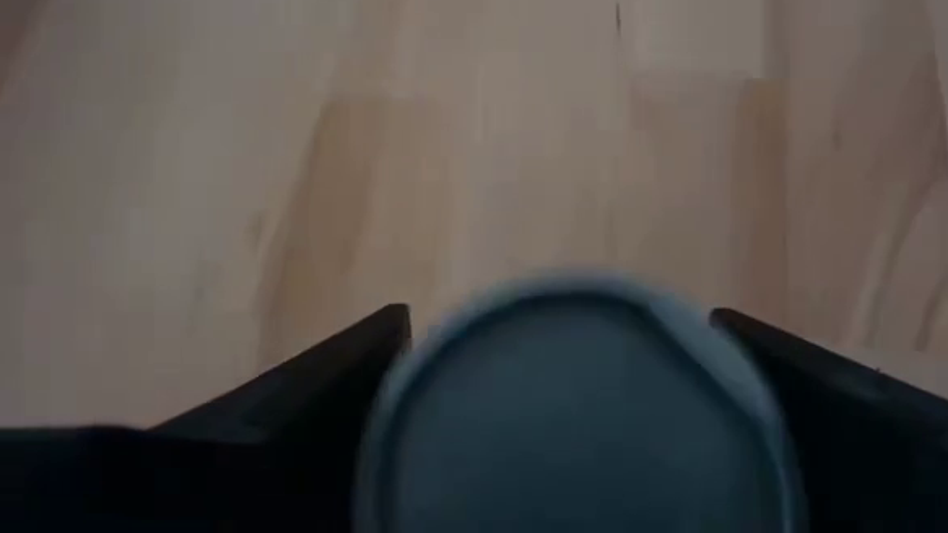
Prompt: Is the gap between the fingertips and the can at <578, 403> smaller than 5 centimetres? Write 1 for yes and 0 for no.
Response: 1

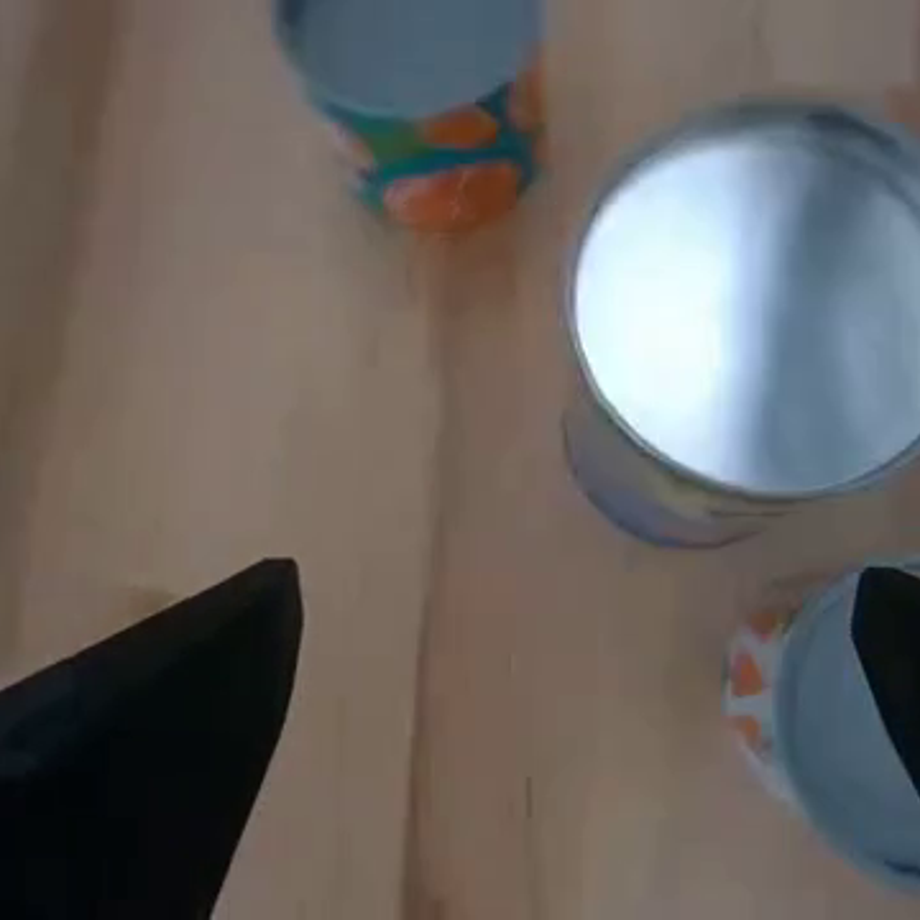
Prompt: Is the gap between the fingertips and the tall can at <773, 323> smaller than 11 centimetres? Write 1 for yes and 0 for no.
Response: 1

